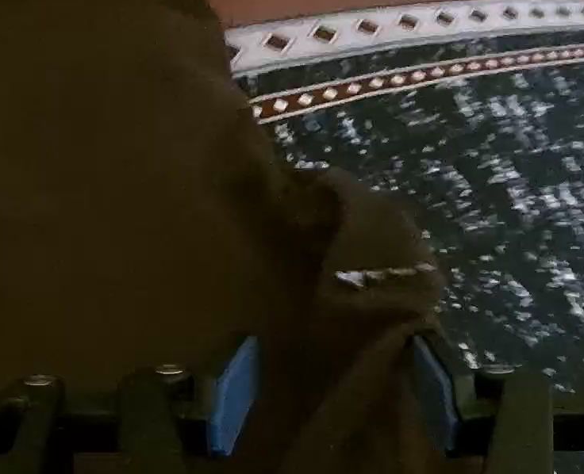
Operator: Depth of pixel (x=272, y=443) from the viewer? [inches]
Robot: 6.0 inches
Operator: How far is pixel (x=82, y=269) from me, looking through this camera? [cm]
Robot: 16.6 centimeters
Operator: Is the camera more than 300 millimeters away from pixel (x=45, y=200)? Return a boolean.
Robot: false
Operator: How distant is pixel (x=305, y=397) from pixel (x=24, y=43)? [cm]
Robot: 15.4 centimeters
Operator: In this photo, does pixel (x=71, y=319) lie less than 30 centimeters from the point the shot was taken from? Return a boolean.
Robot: true
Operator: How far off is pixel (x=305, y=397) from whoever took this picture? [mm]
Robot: 156 millimeters
